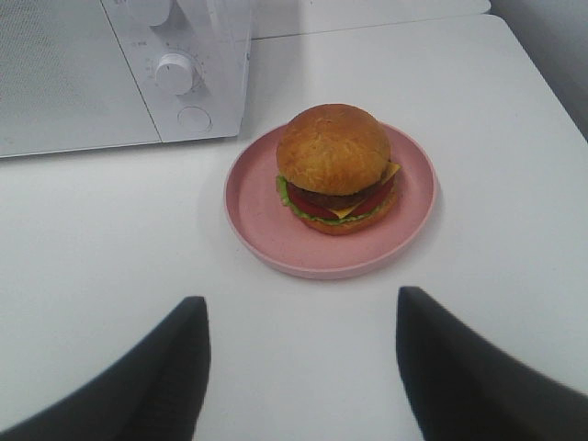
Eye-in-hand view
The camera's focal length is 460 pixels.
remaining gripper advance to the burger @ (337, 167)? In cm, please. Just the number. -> 26.0
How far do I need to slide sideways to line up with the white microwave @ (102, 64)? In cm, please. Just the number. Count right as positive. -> -18.2
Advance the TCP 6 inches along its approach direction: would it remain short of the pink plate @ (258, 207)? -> Yep
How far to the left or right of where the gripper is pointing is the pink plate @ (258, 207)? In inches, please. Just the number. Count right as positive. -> -1.2
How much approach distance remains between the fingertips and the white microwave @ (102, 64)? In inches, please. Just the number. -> 15.0
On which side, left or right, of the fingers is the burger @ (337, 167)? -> right
